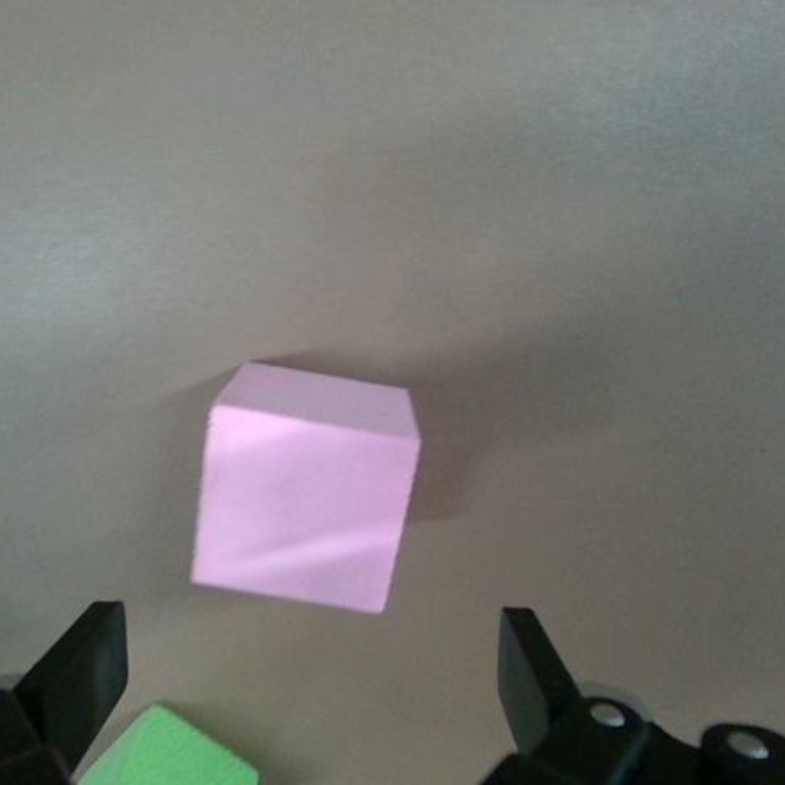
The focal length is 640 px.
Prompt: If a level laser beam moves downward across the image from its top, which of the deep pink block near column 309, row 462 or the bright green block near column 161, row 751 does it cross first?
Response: The deep pink block.

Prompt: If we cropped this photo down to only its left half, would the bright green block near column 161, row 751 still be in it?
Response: Yes.

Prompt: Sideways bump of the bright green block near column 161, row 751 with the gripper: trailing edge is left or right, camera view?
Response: Right.

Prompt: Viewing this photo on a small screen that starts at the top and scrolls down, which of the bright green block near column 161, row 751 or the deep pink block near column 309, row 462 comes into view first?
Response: The deep pink block.

